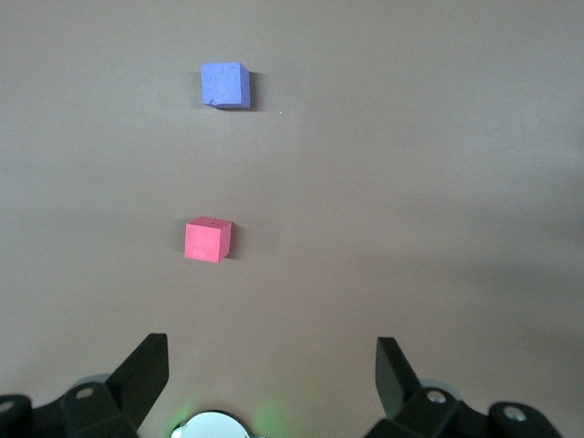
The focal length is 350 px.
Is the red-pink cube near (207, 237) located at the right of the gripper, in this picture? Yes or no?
No
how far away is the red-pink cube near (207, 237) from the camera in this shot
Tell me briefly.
Relative to the camera, the red-pink cube near (207, 237) sits at a depth of 582 millimetres.
